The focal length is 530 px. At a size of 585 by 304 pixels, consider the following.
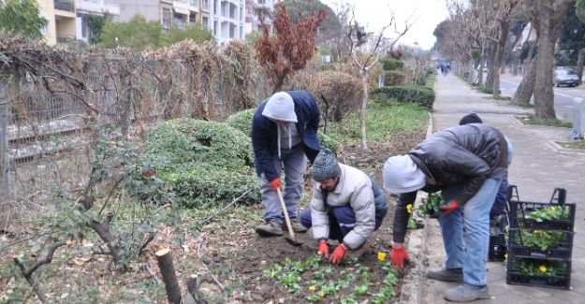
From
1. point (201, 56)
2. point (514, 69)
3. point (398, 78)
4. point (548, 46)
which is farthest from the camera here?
point (514, 69)

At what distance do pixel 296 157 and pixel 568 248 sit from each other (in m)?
2.51

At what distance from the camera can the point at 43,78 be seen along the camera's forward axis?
5863 millimetres

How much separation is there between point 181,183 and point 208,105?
475 centimetres

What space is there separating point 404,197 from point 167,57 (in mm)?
6698

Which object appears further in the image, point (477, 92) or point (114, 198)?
point (477, 92)

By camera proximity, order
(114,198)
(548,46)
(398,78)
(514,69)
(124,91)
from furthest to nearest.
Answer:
(514,69) > (398,78) > (548,46) > (124,91) > (114,198)

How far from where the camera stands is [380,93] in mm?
20797

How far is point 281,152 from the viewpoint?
5.15 meters

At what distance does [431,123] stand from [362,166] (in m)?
7.51

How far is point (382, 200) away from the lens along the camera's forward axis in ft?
14.8

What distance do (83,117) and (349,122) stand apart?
8.44 m

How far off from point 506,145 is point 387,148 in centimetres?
696

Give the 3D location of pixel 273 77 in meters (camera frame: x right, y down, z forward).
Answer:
(-0.42, -1.70, 12.02)

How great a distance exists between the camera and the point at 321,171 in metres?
4.05

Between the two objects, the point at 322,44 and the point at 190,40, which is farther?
the point at 322,44

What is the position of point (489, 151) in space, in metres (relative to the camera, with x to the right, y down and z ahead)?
(1.34, -0.01, 3.63)

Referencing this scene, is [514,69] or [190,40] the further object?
[514,69]

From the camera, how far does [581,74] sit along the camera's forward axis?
4594 centimetres

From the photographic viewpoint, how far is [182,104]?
9.88 metres

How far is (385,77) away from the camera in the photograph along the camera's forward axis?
25.6 m

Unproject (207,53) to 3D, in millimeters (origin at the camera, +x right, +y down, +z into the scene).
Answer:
(-1726, -1992, 10750)

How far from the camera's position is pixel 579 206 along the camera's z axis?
22.7ft
